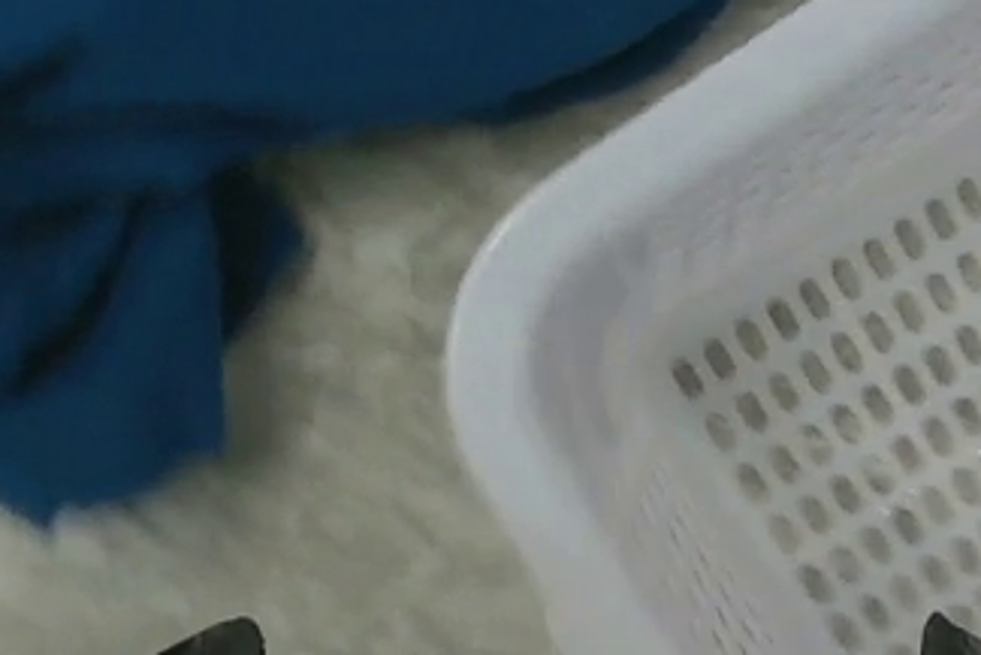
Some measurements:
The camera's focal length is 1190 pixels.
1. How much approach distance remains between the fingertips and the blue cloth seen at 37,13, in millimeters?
128 millimeters
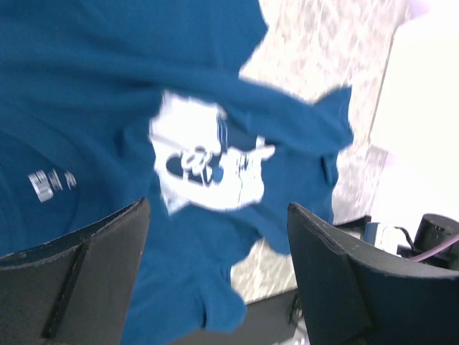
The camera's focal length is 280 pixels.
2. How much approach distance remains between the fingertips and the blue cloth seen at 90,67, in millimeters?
131 millimeters
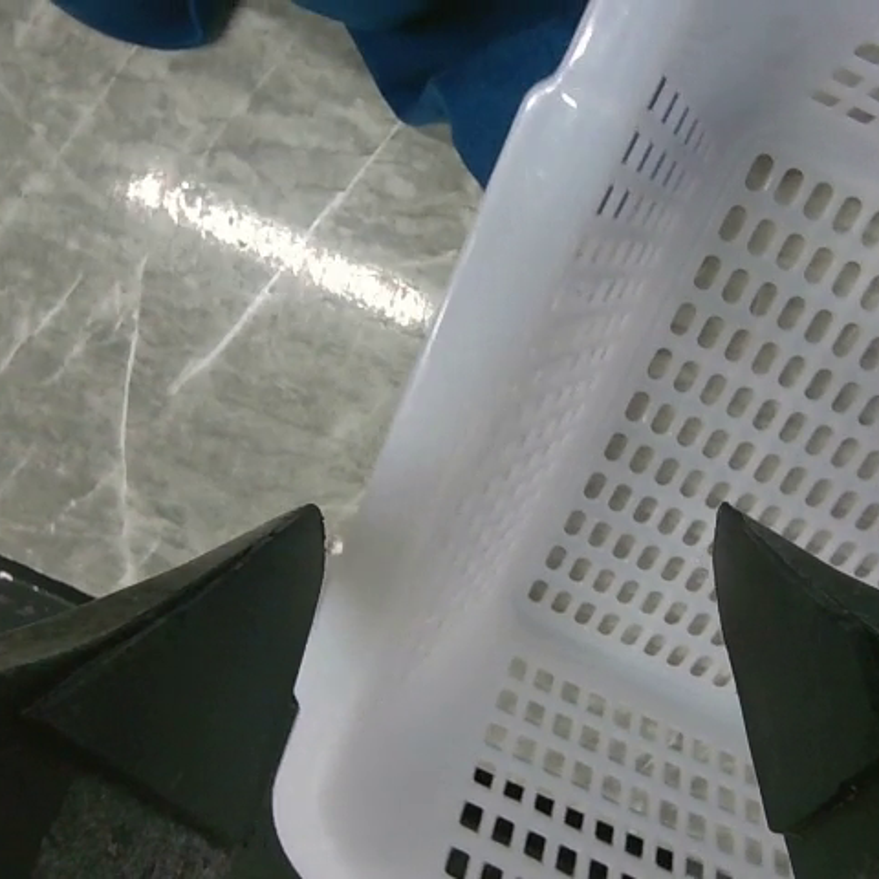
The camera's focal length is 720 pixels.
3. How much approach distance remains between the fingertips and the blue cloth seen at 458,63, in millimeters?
121 millimeters
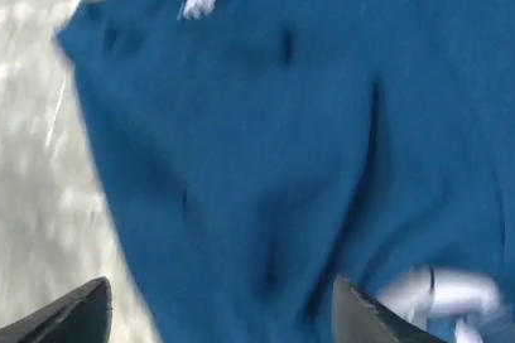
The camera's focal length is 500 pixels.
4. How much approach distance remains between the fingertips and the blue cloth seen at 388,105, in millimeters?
104 millimeters
